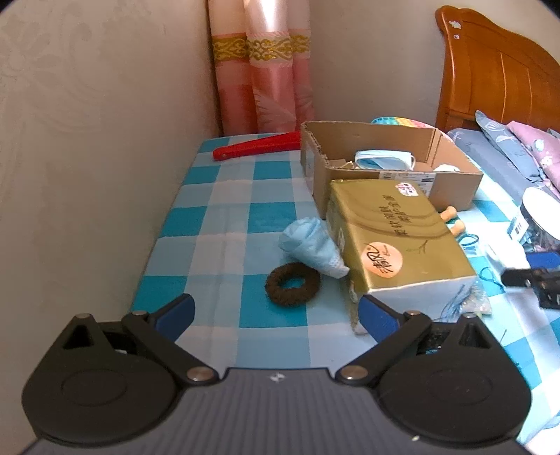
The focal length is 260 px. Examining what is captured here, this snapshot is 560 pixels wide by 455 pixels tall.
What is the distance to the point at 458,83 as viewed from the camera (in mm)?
771

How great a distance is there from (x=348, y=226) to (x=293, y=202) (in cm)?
13.4

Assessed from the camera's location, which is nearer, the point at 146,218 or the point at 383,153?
the point at 146,218

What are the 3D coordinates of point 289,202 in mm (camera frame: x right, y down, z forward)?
(15, -42, 324)

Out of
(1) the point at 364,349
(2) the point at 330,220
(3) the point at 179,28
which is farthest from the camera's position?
(3) the point at 179,28

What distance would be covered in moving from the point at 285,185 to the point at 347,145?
0.116 meters

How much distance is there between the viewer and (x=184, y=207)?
330 mm

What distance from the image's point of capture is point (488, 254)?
0.785ft

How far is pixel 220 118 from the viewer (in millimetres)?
632

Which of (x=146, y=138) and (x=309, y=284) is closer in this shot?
(x=309, y=284)

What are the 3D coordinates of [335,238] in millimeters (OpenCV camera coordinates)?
(54, 2, 236)

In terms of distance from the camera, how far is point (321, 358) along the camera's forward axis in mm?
180

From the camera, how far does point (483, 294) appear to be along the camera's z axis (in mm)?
180

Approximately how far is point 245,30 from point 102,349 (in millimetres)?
630

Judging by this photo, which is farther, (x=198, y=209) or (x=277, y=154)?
(x=277, y=154)

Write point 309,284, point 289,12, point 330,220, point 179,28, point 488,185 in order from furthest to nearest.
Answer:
point 289,12 > point 488,185 > point 179,28 > point 330,220 > point 309,284

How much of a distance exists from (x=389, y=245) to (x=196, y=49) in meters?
0.501

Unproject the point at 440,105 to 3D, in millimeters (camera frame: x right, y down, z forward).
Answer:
(755, -603, 923)

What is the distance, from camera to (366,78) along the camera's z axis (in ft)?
3.138

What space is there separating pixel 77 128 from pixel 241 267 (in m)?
0.194

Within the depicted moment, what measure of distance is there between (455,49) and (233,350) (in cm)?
129.9

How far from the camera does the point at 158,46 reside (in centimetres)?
25.0

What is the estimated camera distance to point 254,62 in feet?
1.527
